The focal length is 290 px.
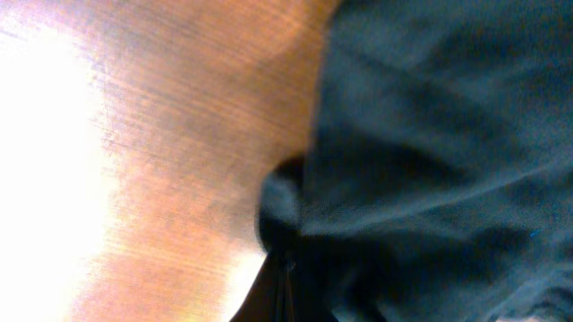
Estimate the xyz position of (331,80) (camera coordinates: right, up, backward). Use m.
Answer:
(0.013, 0.023, -0.083)

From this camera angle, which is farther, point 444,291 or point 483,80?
point 444,291

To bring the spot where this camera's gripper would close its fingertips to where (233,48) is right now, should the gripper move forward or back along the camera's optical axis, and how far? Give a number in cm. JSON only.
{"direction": "back", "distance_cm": 1.8}

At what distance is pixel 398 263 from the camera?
0.125 meters

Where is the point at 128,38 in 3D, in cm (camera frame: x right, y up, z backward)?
(-4.2, 3.2, -7.5)

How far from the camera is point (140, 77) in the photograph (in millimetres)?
80

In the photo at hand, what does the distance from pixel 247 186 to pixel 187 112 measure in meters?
0.031

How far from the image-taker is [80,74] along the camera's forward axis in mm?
79

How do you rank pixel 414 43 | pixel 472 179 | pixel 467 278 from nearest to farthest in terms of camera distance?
pixel 414 43
pixel 472 179
pixel 467 278

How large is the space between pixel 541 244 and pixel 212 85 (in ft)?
0.480

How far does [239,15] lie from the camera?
74 mm

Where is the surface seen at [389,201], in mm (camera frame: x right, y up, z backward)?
(36, -14, -103)

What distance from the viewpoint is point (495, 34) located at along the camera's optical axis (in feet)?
0.259

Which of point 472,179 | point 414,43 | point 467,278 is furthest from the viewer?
point 467,278

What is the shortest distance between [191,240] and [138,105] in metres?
0.054

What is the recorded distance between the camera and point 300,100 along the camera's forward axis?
0.085 m

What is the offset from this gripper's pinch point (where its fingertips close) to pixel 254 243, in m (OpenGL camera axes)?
(-0.012, 0.002, -0.018)

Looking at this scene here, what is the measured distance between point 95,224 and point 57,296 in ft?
0.164

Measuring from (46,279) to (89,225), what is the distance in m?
0.039

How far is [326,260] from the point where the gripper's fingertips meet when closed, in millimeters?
32

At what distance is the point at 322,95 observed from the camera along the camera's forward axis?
0.085m

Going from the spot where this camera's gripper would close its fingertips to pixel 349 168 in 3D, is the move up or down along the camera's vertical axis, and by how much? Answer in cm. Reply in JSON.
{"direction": "up", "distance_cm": 3.1}

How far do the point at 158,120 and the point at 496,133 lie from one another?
0.355 ft

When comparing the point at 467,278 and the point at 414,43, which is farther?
the point at 467,278

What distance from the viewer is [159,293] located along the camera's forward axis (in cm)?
12.6

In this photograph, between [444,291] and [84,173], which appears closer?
[84,173]

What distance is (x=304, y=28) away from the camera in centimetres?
7.6
